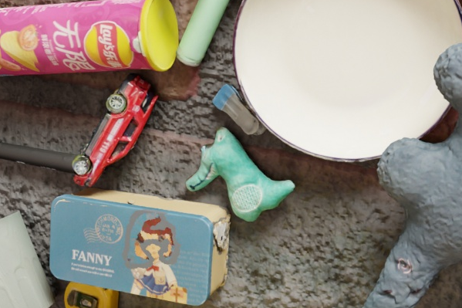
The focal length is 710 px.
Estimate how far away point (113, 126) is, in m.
0.661
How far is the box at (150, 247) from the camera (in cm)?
68.6
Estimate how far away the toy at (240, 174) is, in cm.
66.3
